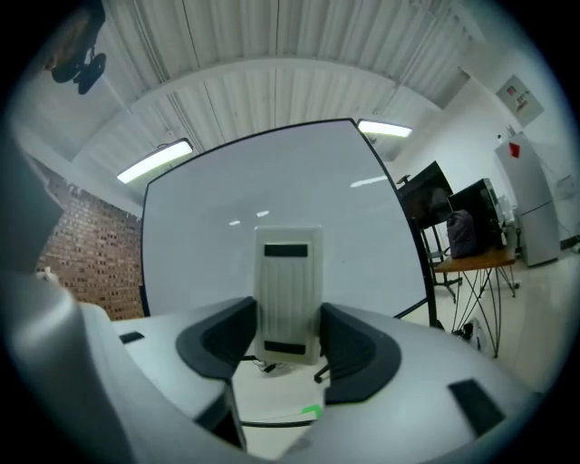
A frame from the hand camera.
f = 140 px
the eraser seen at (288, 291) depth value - 89 mm
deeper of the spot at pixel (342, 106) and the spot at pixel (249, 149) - the spot at pixel (342, 106)
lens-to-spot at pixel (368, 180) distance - 502 mm
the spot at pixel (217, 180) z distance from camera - 548 mm
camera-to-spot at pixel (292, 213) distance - 488 mm
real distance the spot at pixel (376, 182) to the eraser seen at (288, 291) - 600 mm
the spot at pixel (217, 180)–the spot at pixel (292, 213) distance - 369 mm
